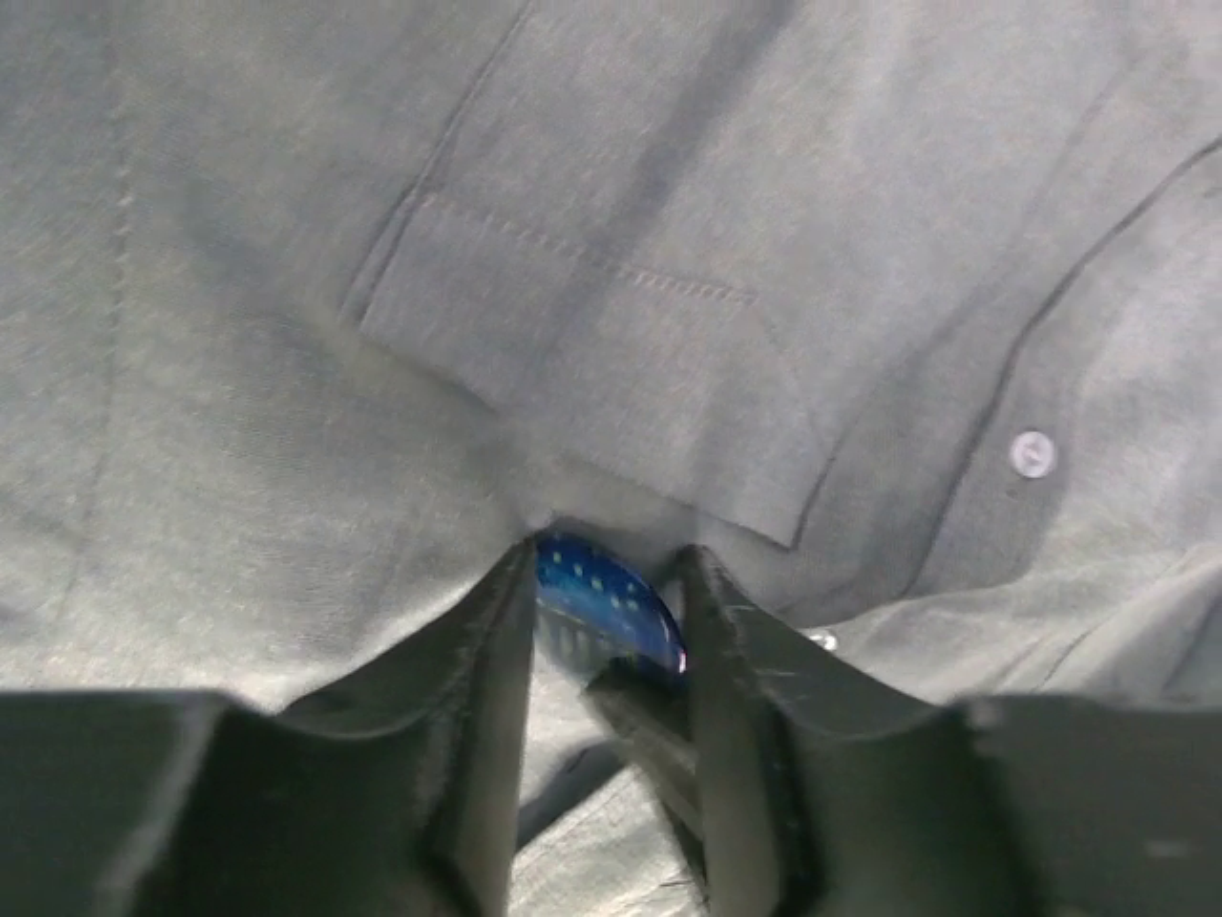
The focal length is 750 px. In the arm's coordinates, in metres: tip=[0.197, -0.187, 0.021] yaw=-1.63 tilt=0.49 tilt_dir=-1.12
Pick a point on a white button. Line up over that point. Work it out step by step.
White button: at (1033, 453)
Where the gripper would land: (608, 553)
Error right in the image ~ 0.119 m
Error up in the image ~ -0.010 m, ignoring height (the point only appears above the landing spot because of the viewpoint)
Image right, in the arm's axes = (cos(yaw), sin(yaw)) = (cos(-1.63), sin(-1.63)) = (-0.059, -0.998)
Image up, in the arm's axes = (-sin(yaw), cos(yaw)) = (0.998, -0.059)
Move = error right * image right + error up * image up = 0.119 * (-0.059, -0.998) + (-0.010) * (0.998, -0.059) = (-0.017, -0.118) m
Target = tip + move = (0.197, -0.187) + (-0.017, -0.118) = (0.180, -0.305) m
Distance to move = sqrt((-0.017)**2 + (-0.118)**2) = 0.119 m
Already lined up (within 0.02 m)? 0.119 >= 0.02, so no
